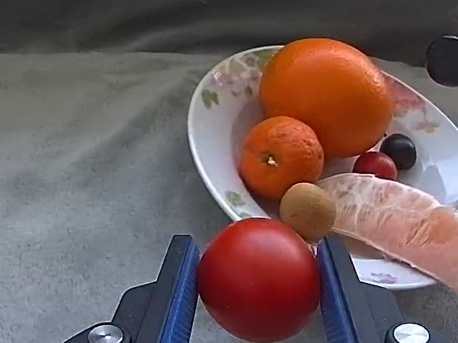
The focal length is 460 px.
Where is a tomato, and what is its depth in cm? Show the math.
Position in the image: (257, 275)
Edges: (218, 322), (302, 239)
Size in pixels = sqrt((302 - 218)**2 + (322 - 239)**2) = 118 px
Actual size ~ 2.9 cm
Depth = focal length * actual size / size in pixels = 460 * 2.9 / 118 = 11.3 cm
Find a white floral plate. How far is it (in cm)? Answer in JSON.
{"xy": [223, 109], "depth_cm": 25.2}
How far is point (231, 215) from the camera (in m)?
0.190
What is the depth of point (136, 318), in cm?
8.4
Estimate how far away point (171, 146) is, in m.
0.248
